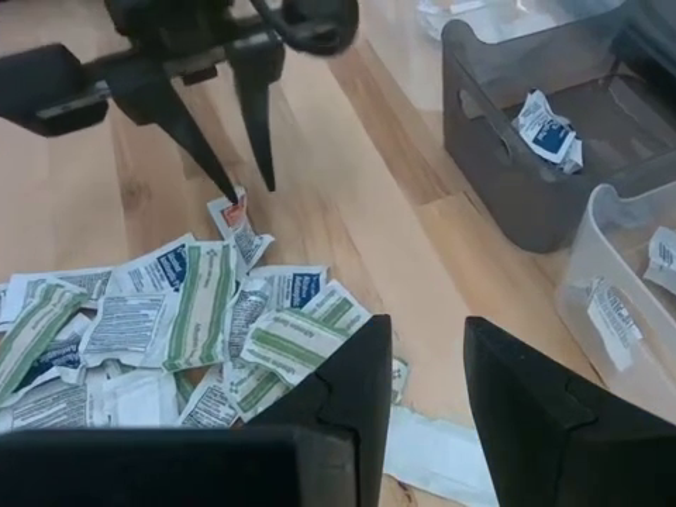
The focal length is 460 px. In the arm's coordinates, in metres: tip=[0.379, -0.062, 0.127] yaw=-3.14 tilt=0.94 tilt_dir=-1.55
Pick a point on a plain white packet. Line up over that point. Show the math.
Plain white packet: at (426, 454)
Spot straight below the gripper: (409, 446)
Gap right in the picture ≈ 0.008 m
Gap up in the picture ≈ -0.004 m
Picture right, in the arm's axes = (cos(yaw), sin(yaw)) = (cos(-3.14), sin(-3.14)) = (-1.000, -0.002)
Picture up, in the arm's axes = (-sin(yaw), cos(yaw)) = (0.002, -1.000)
Move = gap right × picture right + gap up × picture up = 0.008 × (-1.000, -0.002) + (-0.004) × (0.002, -1.000) = (-0.008, 0.004) m
Goal = tip + move = (0.379, -0.062) + (-0.008, 0.004) = (0.371, -0.058) m
Length of the move = √((-0.008)² + 0.004²) = 0.009 m
Lined up before moving (within 0.02 m)? 0.009 < 0.02, so yes
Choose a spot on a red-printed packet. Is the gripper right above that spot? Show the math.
Red-printed packet: at (235, 218)
Spot straight below the gripper: (409, 446)
Gap right in the picture ≈ -0.109 m
Gap up in the picture ≈ 0.136 m
Picture right, in the arm's axes = (cos(yaw), sin(yaw)) = (cos(-3.14), sin(-3.14)) = (-1.000, -0.002)
Picture up, in the arm's axes = (-sin(yaw), cos(yaw)) = (0.002, -1.000)
Move = gap right × picture right + gap up × picture up = -0.109 × (-1.000, -0.002) + 0.136 × (0.002, -1.000) = (0.109, -0.136) m
Goal = tip + move = (0.379, -0.062) + (0.109, -0.136) = (0.488, -0.198) m
Length of the move = √(0.109² + (-0.136)²) = 0.174 m
Lined up (within 0.02 m)? 0.174 ≥ 0.02, so no
